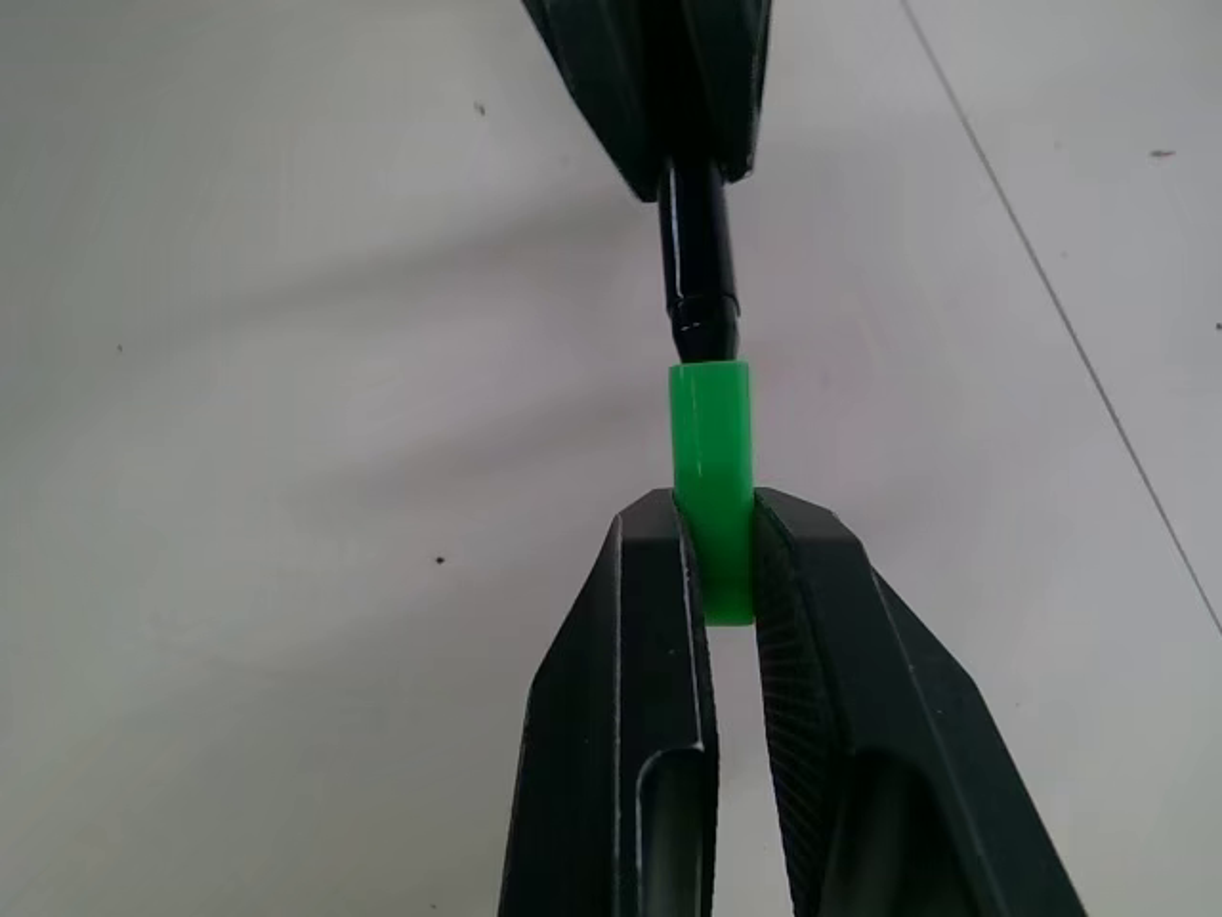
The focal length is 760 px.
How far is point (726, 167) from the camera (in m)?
0.110
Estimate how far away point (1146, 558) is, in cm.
26.1
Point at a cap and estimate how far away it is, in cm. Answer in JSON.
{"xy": [711, 467], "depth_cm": 9.5}
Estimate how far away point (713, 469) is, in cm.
9.5
